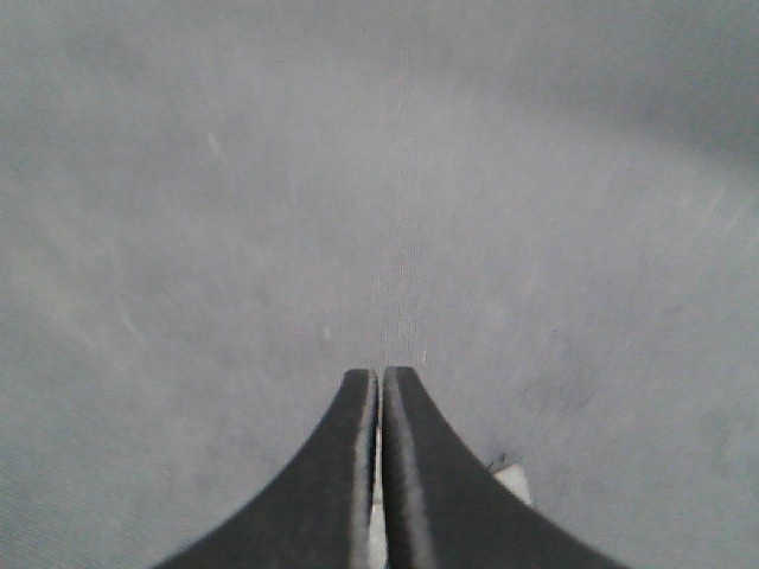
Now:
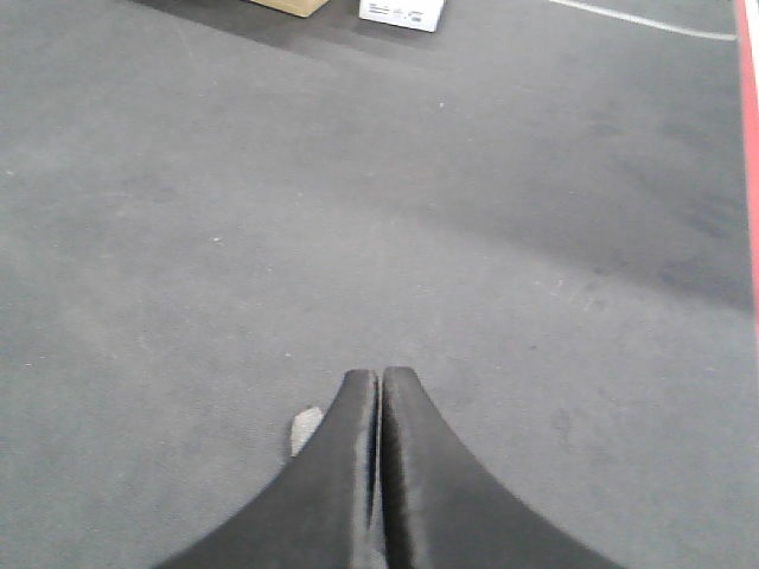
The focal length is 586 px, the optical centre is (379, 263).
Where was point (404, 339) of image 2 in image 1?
[490, 304]
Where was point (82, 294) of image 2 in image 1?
[38, 245]
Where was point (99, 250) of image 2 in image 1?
[55, 173]
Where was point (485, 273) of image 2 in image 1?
[605, 190]
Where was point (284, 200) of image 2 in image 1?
[309, 79]
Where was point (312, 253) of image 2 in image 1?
[354, 166]
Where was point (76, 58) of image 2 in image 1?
out of view
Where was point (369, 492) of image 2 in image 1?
on the gripper
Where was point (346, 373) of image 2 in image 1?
moved
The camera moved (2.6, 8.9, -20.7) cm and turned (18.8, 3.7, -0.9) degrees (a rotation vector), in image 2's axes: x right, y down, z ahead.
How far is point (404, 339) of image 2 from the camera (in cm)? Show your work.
In image 1: (490, 304)
Lens distortion: small
With the camera's turn undone = (490, 304) rotated by (-18.8, -3.7, 0.9) degrees = (456, 509)
Shift in y = 509 − 339 = 170 px
Pixels from centre = 509 − 263 = 246 px
Depth = (focal length × move down − pixels from centre × move ahead) ÷ shift = (586 × 8.9 − 246 × (-20.7)) ÷ 170 = (5215.4 − (-5092.2)) ÷ 170 = 10307.6 ÷ 170 = 60.6 cm
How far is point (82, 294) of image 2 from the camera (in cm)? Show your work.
In image 1: (38, 245)
Lens distortion: small
With the camera's turn undone = (38, 245) rotated by (-18.8, -3.7, 0.9) degrees = (-33, 440)
Shift in y = 440 − 294 = 146 px
Pixels from centre = 440 − 263 = 177 px
Depth = (focal length × move down − pixels from centre × move ahead) ÷ shift = (586 × 8.9 − 177 × (-20.7)) ÷ 146 = (5215.4 − (-3663.9)) ÷ 146 = 8879.3 ÷ 146 = 60.8 cm
